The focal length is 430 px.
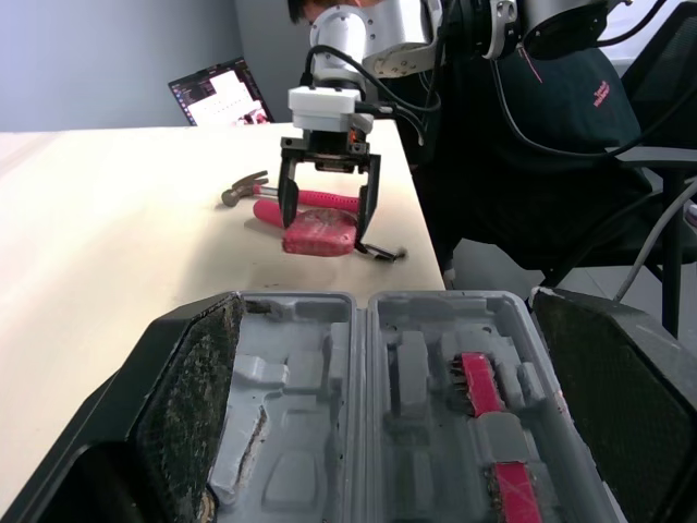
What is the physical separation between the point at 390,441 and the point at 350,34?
29.3 centimetres

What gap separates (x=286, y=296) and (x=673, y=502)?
0.288m

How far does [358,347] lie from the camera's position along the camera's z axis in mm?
296

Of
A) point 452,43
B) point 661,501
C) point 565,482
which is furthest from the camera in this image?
point 452,43

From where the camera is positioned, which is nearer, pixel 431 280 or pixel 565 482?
pixel 565 482

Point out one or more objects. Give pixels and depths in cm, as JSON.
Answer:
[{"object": "hammer", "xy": [245, 189], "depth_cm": 49.8}]

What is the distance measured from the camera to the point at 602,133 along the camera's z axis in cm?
79.3

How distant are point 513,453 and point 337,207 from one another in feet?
0.956

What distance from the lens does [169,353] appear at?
0.066 metres

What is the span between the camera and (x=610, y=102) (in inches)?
31.72

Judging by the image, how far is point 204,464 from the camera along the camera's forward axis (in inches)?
2.93

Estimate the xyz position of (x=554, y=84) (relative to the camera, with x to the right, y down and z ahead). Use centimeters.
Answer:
(35.7, -32.4, 76.8)

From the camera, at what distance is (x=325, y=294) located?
32.6 centimetres

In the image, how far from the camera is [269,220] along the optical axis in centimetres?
44.1

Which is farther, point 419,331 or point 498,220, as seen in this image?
point 498,220

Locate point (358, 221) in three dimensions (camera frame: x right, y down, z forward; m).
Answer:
(0.002, -0.033, 0.342)

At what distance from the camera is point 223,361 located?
0.286ft
